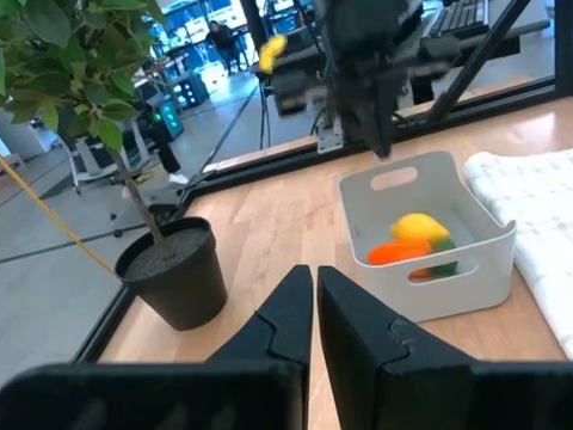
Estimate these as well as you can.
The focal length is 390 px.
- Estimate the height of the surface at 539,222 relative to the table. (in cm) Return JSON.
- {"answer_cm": 2}
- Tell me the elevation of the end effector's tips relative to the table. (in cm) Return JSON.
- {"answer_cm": 23}
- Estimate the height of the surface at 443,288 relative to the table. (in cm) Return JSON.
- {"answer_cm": 5}
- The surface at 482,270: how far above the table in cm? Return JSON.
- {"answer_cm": 6}
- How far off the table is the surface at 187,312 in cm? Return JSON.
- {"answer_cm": 3}
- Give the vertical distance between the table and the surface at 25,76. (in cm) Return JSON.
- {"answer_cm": 31}
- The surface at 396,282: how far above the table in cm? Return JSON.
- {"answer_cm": 6}
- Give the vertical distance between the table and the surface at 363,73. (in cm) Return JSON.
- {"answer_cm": 21}
